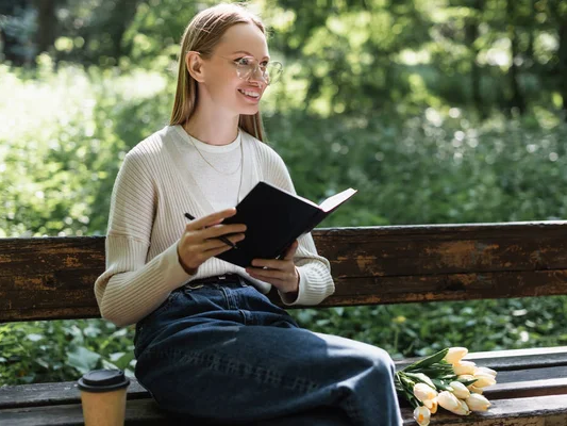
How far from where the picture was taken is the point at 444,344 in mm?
3837

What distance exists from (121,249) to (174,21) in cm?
608

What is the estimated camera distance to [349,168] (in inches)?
249

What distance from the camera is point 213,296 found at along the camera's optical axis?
208cm

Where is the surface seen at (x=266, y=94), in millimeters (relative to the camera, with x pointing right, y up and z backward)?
(-214, 1493, -9331)

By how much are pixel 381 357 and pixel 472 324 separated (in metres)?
2.35

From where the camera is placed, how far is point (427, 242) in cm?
279

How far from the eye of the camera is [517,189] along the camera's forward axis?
5848mm

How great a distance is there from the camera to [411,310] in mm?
4192

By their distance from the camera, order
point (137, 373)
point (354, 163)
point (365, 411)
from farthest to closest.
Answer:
1. point (354, 163)
2. point (137, 373)
3. point (365, 411)

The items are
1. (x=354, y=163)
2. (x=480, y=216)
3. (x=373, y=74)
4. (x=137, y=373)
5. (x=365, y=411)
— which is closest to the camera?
(x=365, y=411)

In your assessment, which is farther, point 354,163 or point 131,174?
point 354,163

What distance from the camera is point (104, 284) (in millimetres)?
2068

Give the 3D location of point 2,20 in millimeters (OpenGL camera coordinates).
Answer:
(-5145, 3518, -13634)

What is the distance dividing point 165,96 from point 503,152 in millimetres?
4032

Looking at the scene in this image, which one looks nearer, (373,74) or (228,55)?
(228,55)

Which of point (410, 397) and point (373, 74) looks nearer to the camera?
point (410, 397)

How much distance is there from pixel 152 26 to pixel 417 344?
17.5ft

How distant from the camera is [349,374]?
5.84ft

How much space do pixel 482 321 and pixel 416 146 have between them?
337 cm

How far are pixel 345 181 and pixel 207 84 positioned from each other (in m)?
3.92

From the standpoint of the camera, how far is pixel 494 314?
4.22 meters

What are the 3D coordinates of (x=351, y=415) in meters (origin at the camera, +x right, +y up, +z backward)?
(0.16, -0.47, -1.73)
